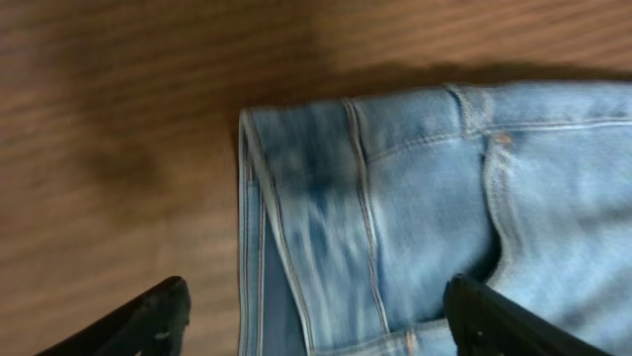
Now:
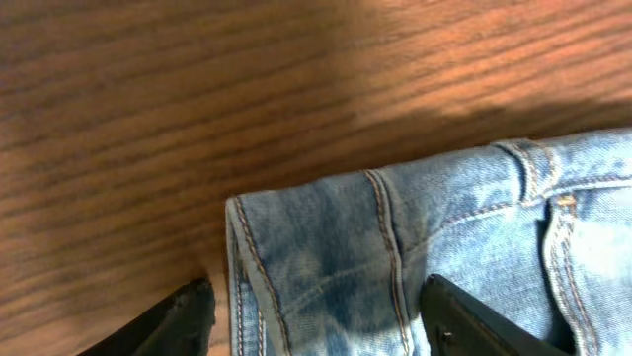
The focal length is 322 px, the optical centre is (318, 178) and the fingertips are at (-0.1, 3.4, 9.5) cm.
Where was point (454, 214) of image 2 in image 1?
[409, 139]
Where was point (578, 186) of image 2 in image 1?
[513, 129]
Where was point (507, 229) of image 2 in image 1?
[453, 157]
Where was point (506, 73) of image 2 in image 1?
[459, 38]
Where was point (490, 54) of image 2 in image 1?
[446, 22]
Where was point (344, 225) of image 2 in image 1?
[324, 139]
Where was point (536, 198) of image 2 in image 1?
[476, 133]
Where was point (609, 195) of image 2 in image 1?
[539, 138]
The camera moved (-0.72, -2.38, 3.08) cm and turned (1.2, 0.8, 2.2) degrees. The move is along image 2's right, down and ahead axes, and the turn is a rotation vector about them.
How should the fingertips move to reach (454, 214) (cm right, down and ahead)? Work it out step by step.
In image 1: (409, 139)
Lens distortion: small
With the camera's turn undone = (409, 139) rotated by (-1.2, -0.8, -2.2) degrees = (403, 143)
Shift in y = 143 - 214 = -71 px
Pixels from centre = 143 - 178 = -35 px
Depth = (focal length * move down - pixels from centre * move ahead) / shift = (322 * (-2.38) - (-35) * 3.08) / (-71) = (-766.36 - (-107.8)) / (-71) = -658.56 / (-71) = 9.3 cm
Right of the camera = (x - centre x) * depth / focal length = (454 - 318) * 9.3 / 322 = 3.9 cm
Down from the camera = (y - centre y) * depth / focal length = (214 - 178) * 9.3 / 322 = 1.0 cm
From the fingertips = (right, down, depth) - fingertips = (3.9, 1.0, 9.3) - (-0.1, 3.4, 9.5) = (4.0, -2.4, -0.2) cm
If I closed now, would that point be between the fingertips? no
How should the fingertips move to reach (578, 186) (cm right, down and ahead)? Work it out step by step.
In image 1: (513, 129)
Lens distortion: small
With the camera's turn undone = (513, 129) rotated by (-1.2, -0.8, -2.2) degrees = (504, 129)
Shift in x = 504 - 578 = -74 px
Pixels from centre = 504 - 318 = 186 px
Depth = (focal length * move right - pixels from centre * move ahead) / shift = (322 * (-0.72) - 186 * 3.08) / (-74) = (-231.84 - 572.88) / (-74) = -804.72 / (-74) = 10.9 cm
Right of the camera = (x - centre x) * depth / focal length = (578 - 318) * 10.9 / 322 = 8.8 cm
Down from the camera = (y - centre y) * depth / focal length = (186 - 178) * 10.9 / 322 = 0.3 cm
From the fingertips = (right, down, depth) - fingertips = (8.8, 0.3, 10.9) - (-0.1, 3.4, 9.5) = (8.9, -3.1, 1.4) cm
If I closed now, would that point be between the fingertips? no
